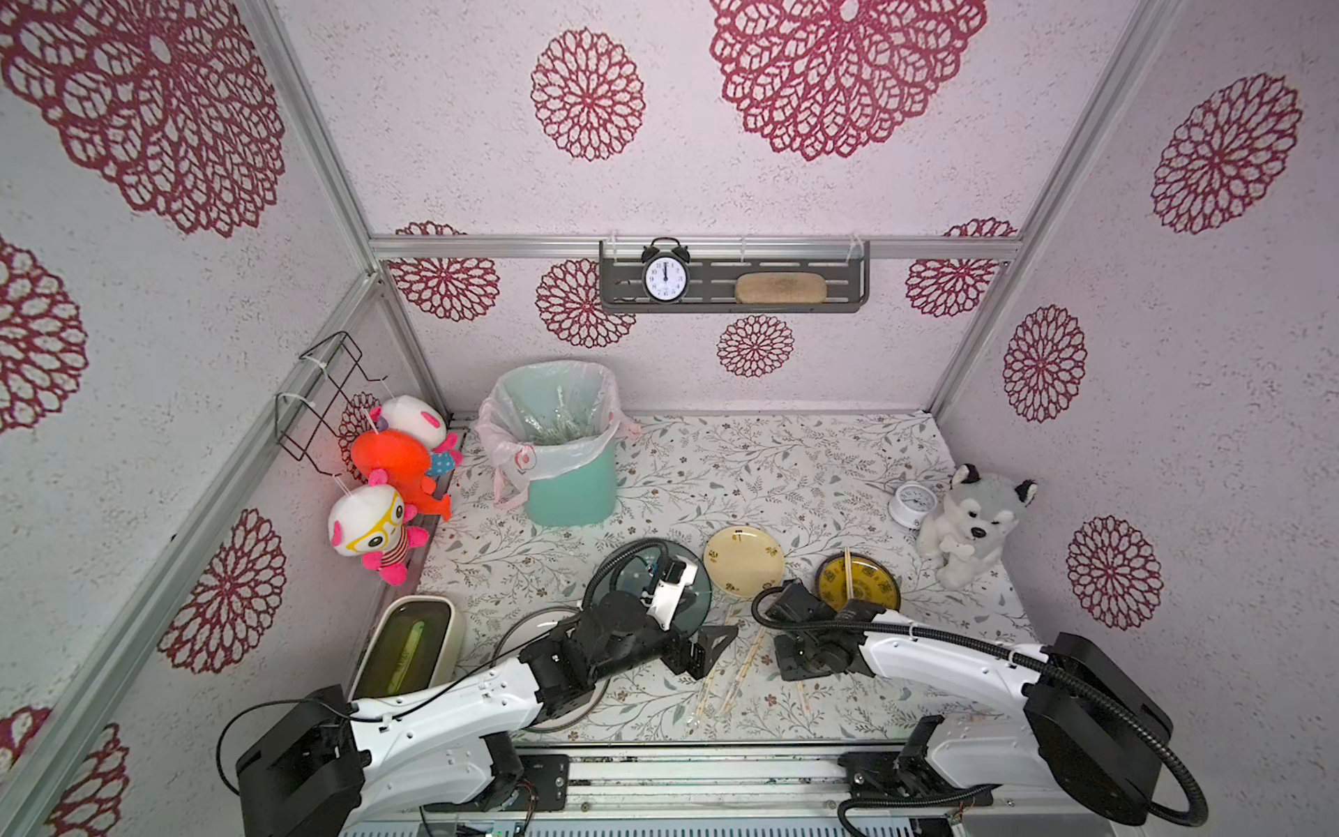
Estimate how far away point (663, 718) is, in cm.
81.7
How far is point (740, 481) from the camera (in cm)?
111.9
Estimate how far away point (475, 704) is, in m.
0.515
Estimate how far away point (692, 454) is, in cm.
116.9
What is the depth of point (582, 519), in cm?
105.7
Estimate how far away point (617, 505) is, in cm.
107.7
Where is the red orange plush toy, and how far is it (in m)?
(387, 450), 0.908 m
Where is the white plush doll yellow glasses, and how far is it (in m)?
(371, 522), 0.805 m
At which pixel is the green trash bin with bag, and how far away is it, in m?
(548, 437), 1.015 m
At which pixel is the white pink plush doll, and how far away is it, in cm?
(446, 455), 106.4 cm
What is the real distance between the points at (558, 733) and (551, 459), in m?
0.424
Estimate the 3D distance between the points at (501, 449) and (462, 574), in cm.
29.9
